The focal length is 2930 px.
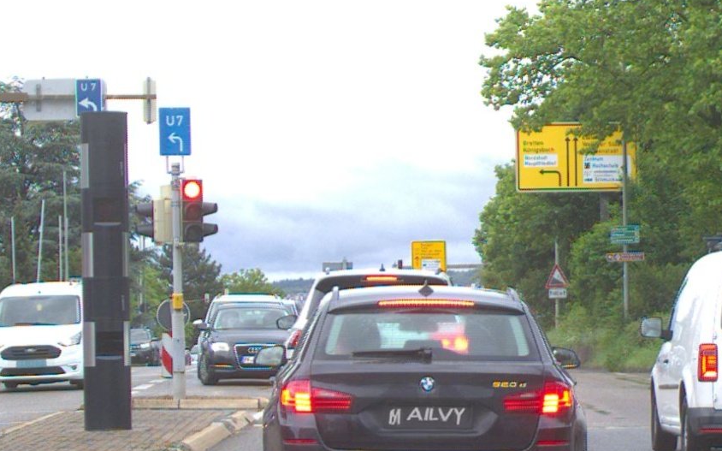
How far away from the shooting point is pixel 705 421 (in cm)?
2425

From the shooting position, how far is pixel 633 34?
73.5 m

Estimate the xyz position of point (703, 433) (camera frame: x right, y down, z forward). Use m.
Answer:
(2.87, 1.73, 24.47)

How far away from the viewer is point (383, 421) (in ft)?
51.7

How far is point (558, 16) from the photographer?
75.7 metres

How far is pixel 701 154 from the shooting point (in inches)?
2803

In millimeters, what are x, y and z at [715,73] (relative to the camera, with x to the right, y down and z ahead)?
(8466, -3621, 69911)

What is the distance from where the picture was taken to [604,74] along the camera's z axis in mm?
72514

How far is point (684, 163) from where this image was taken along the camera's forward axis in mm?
71149

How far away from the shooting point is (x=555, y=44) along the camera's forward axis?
239ft

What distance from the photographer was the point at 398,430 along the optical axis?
15.5 m

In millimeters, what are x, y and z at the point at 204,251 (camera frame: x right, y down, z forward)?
(-2014, 327, 37886)
